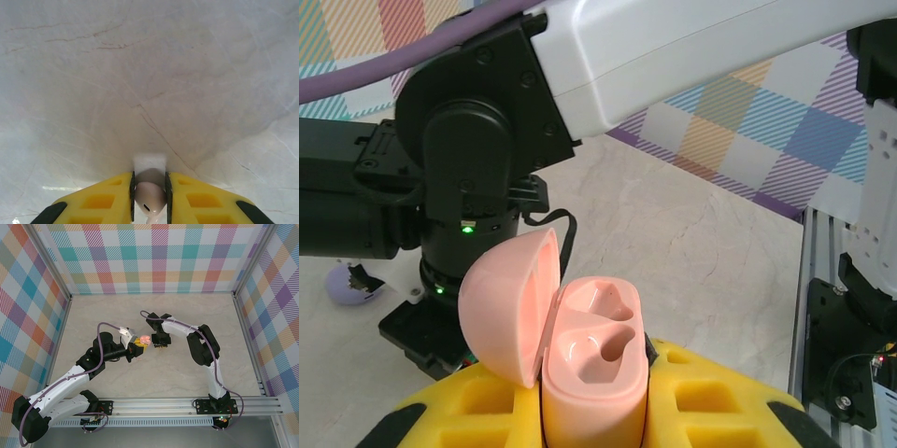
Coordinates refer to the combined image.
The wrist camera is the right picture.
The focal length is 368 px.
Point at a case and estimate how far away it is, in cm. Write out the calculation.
Location: (589, 373)
Edges: (494, 248), (643, 428)
Apparent span = sqrt((643 - 494)**2 + (428 - 248)**2) = 234 px
Real span ~ 4.4 cm
Depth = focal length * real span / apparent span = 368 * 4.4 / 234 = 6.9 cm
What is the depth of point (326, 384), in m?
0.295
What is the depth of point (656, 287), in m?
0.450
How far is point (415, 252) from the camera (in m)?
0.280
